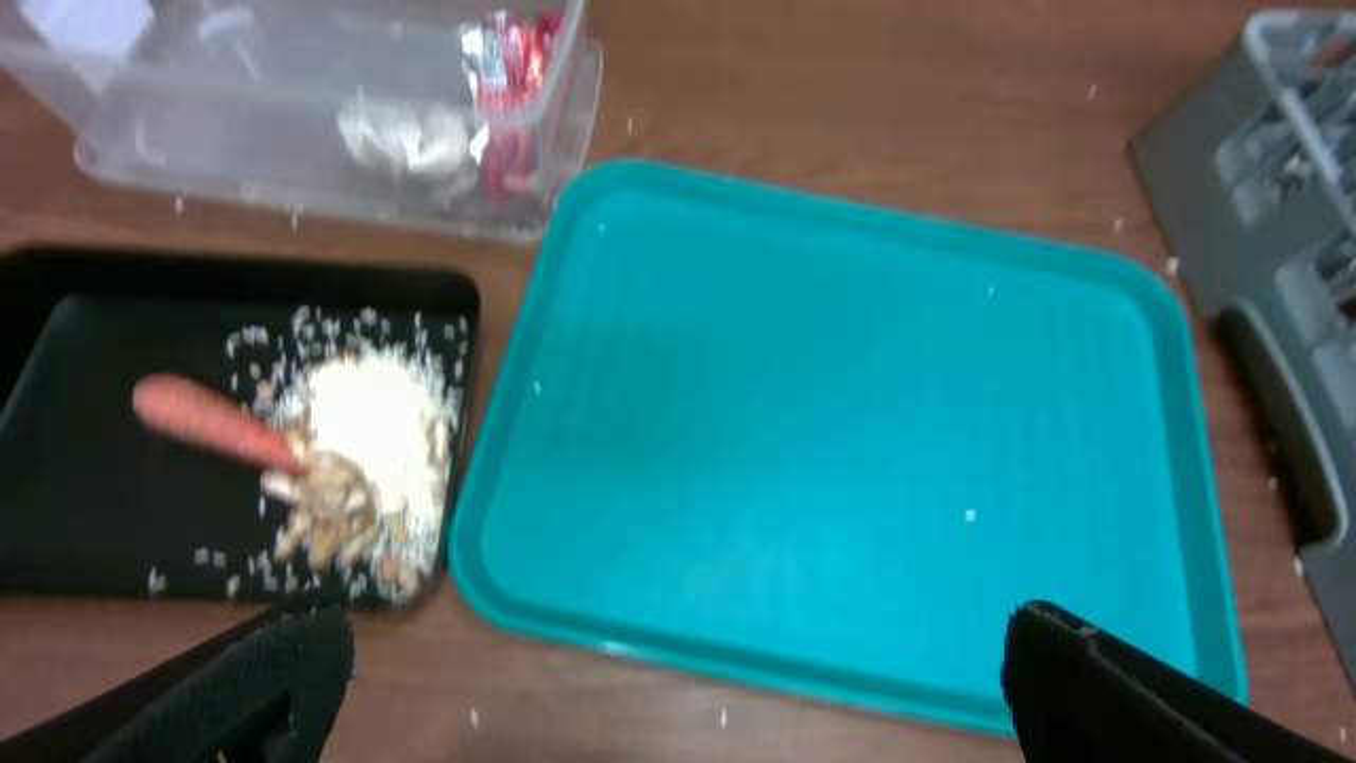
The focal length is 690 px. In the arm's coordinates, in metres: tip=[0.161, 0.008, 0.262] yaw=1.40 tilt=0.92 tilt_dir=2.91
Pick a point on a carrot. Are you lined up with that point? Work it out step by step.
Carrot: at (181, 410)
Where the gripper would land if lowered vertically: (629, 694)
Gap right in the image ≈ -0.236 m
Gap up in the image ≈ 0.128 m
Image right, in the arm's axes = (cos(yaw), sin(yaw)) = (cos(1.40), sin(1.40)) = (0.170, 0.985)
Image up, in the arm's axes = (-sin(yaw), cos(yaw)) = (-0.985, 0.170)
Move = gap right × image right + gap up × image up = -0.236 × (0.170, 0.985) + 0.128 × (-0.985, 0.170) = (-0.166, -0.211) m
New position = tip + move = (0.161, 0.008) + (-0.166, -0.211) = (-0.005, -0.203) m
Distance to move = √((-0.166)² + (-0.211)²) = 0.268 m
Lined up (within 0.02 m)? 0.268 ≥ 0.02, so no
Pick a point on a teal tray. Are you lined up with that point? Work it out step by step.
Teal tray: at (844, 431)
Where the gripper would land if lowered vertically: (629, 694)
Gap right in the image ≈ 0.119 m
Gap up in the image ≈ 0.141 m
Image right, in the arm's axes = (cos(yaw), sin(yaw)) = (cos(1.40), sin(1.40)) = (0.170, 0.985)
Image up, in the arm's axes = (-sin(yaw), cos(yaw)) = (-0.985, 0.170)
Move = gap right × image right + gap up × image up = 0.119 × (0.170, 0.985) + 0.141 × (-0.985, 0.170) = (-0.119, 0.141) m
New position = tip + move = (0.161, 0.008) + (-0.119, 0.141) = (0.042, 0.149) m
Distance to move = √((-0.119)² + 0.141²) = 0.185 m
Lined up (within 0.02 m)? 0.185 ≥ 0.02, so no
